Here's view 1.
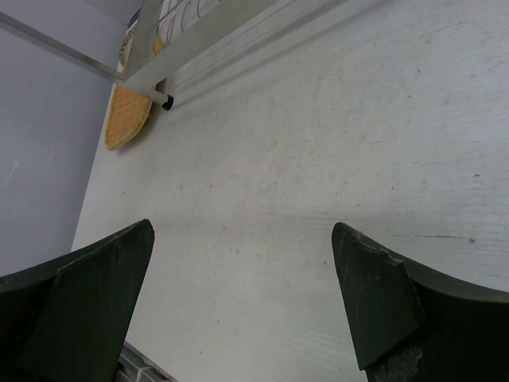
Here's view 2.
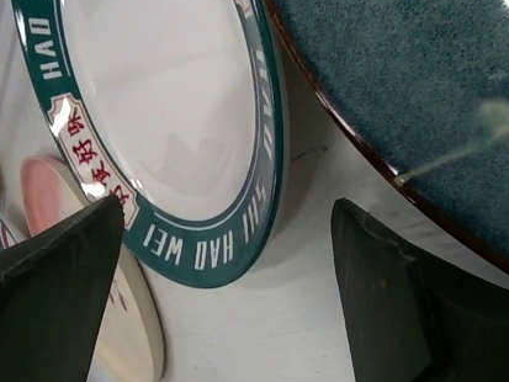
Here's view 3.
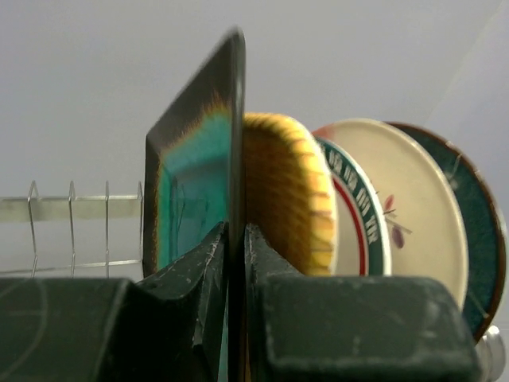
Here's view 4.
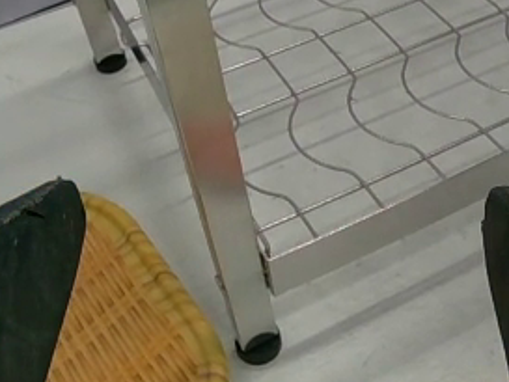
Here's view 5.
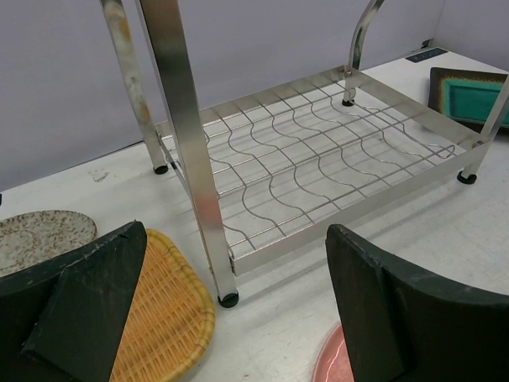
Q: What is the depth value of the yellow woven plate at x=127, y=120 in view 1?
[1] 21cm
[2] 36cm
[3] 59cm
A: [3] 59cm
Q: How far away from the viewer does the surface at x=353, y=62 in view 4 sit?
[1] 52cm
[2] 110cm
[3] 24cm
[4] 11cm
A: [1] 52cm
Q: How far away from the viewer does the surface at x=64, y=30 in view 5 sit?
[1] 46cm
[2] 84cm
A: [1] 46cm
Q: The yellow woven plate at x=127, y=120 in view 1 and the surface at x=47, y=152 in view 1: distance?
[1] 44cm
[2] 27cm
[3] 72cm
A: [2] 27cm
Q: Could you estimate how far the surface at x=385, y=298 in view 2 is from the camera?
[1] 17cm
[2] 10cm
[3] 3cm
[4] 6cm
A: [2] 10cm
